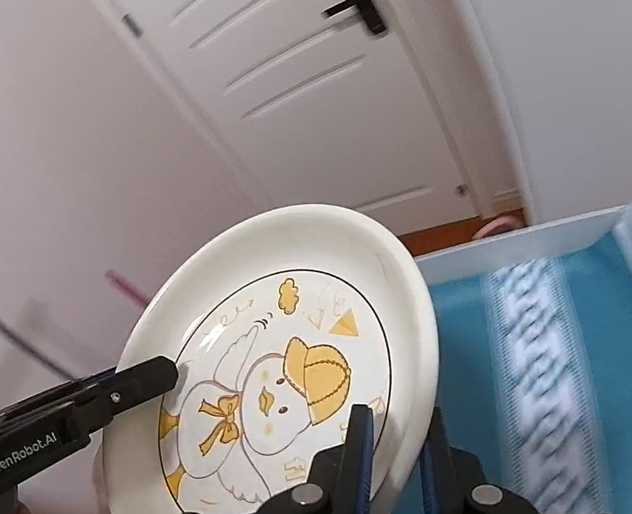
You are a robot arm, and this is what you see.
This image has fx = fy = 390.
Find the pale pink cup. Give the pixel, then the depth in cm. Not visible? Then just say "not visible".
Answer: not visible
From where the camera is, is the spot at pixel (270,485) the more distant one compared to the patterned blue cloth located at (550,383)? Not visible? Then just say "not visible".
Answer: nope
